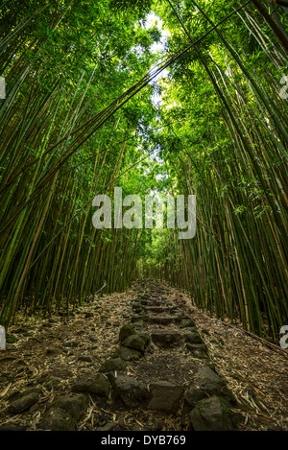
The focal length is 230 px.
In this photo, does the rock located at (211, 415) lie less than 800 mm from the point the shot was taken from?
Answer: No
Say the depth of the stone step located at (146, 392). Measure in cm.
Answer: 236.0
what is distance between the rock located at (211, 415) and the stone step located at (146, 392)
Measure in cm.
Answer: 70.4
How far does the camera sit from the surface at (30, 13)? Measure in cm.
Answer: 307.5
